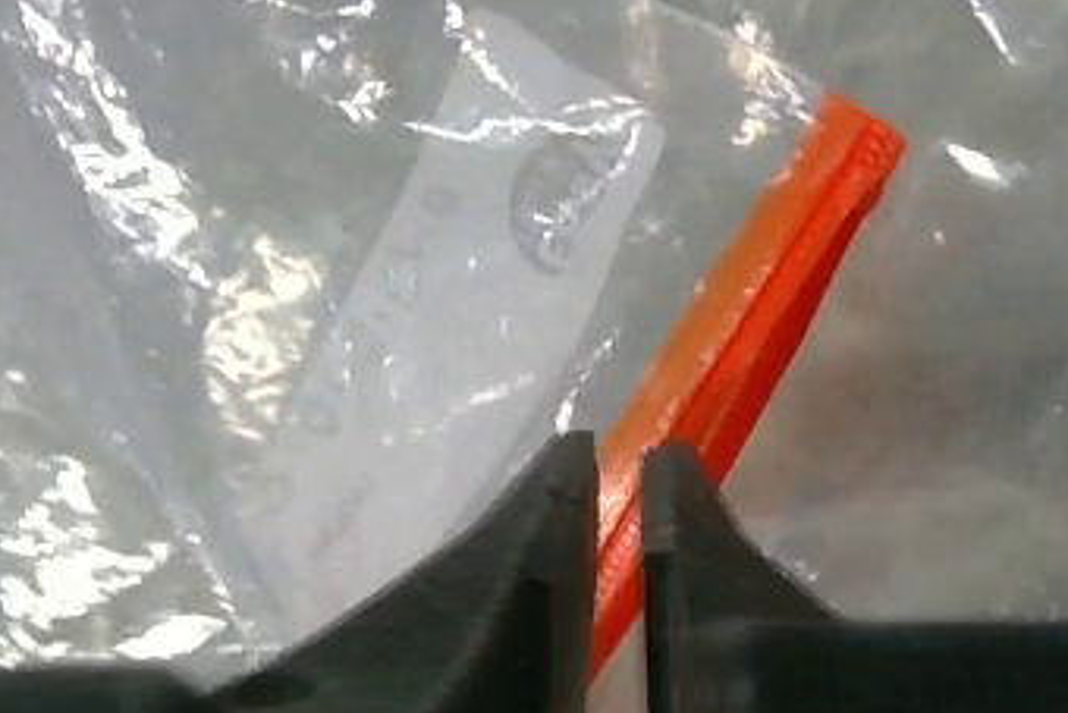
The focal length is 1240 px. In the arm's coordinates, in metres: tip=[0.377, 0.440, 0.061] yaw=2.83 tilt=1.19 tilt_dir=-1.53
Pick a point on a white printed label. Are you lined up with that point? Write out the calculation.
White printed label: pixel (460, 321)
Spot straight below the gripper: (850, 468)
Gap right in the image ≈ -0.085 m
Gap up in the image ≈ 0.030 m
Image right, in the arm's axes = (cos(yaw), sin(yaw)) = (cos(2.83), sin(2.83)) = (-0.952, 0.307)
Image up, in the arm's axes = (-sin(yaw), cos(yaw)) = (-0.307, -0.952)
Move = gap right × image right + gap up × image up = -0.085 × (-0.952, 0.307) + 0.030 × (-0.307, -0.952) = (0.072, -0.055) m
Goal = tip + move = (0.377, 0.440) + (0.072, -0.055) = (0.449, 0.385) m
Distance to move = √(0.072² + (-0.055)²) = 0.091 m
Lined up (within 0.02 m)? 0.091 ≥ 0.02, so no
